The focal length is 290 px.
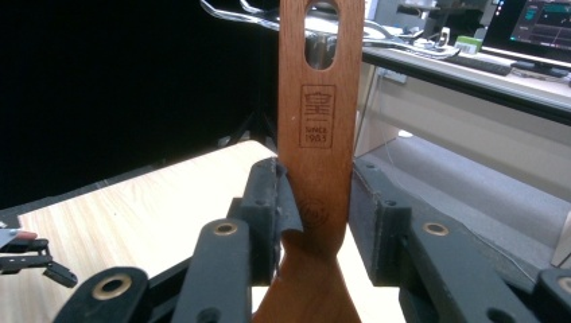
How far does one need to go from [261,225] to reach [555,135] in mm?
1591

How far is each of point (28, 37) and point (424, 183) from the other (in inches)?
75.46

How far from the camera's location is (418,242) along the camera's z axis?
0.065 m

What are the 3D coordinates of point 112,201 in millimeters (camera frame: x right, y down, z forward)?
(-345, 80, 583)

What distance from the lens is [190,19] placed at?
104.9cm

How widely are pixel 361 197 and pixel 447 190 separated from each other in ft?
6.434

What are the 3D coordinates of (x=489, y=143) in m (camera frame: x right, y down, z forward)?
(0.971, -0.085, 1.380)

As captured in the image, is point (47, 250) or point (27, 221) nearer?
point (47, 250)

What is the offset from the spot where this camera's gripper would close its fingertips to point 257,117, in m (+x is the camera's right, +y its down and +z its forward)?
(-0.153, -0.239, 1.455)

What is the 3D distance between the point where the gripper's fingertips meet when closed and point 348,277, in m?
0.428

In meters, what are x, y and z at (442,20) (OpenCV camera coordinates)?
(0.947, -0.845, 1.748)

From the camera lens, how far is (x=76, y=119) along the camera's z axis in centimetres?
89.8

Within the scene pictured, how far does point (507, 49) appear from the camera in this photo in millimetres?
1571

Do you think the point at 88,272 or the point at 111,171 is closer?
the point at 88,272

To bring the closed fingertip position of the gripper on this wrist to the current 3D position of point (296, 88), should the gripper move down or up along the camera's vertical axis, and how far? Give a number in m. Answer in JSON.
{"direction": "up", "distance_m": 0.029}

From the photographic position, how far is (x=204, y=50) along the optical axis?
3.739 feet

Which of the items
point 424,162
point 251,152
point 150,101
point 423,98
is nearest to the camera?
point 251,152

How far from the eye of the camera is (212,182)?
661 millimetres

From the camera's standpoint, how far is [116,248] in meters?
0.493

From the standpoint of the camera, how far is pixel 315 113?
0.093 meters

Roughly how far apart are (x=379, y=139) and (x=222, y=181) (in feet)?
5.366

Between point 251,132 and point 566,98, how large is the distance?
1258 millimetres

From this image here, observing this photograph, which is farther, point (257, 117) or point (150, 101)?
point (257, 117)

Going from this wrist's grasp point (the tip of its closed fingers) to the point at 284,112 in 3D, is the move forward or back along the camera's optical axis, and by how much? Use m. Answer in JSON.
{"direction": "back", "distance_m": 0.019}

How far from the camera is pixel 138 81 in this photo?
993mm

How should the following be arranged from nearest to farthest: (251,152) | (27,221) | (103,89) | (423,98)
(27,221), (251,152), (103,89), (423,98)

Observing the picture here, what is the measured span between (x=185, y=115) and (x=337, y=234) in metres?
1.183
